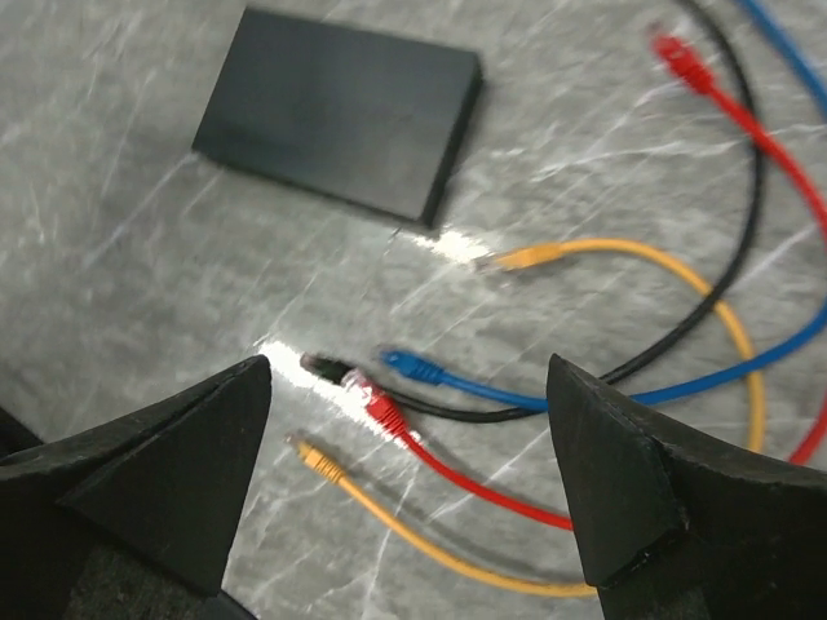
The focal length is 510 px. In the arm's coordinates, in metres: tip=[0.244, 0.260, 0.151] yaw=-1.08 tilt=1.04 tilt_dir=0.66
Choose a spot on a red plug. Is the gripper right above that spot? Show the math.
Red plug: pixel (673, 51)
Spot straight below the gripper: (483, 375)
Error right in the picture ≈ 0.101 m
Error up in the picture ≈ 0.158 m
Picture right, in the arm's axes = (cos(yaw), sin(yaw)) = (cos(-1.08), sin(-1.08)) = (0.471, -0.882)
Picture up, in the arm's axes = (-sin(yaw), cos(yaw)) = (0.882, 0.471)
Move = error right × picture right + error up × picture up = 0.101 × (0.471, -0.882) + 0.158 × (0.882, 0.471) = (0.187, -0.015) m
Goal = tip + move = (0.244, 0.260) + (0.187, -0.015) = (0.431, 0.245) m
Distance to move = √(0.187² + (-0.015)²) = 0.188 m
Lined up (within 0.02 m)? 0.188 ≥ 0.02, so no
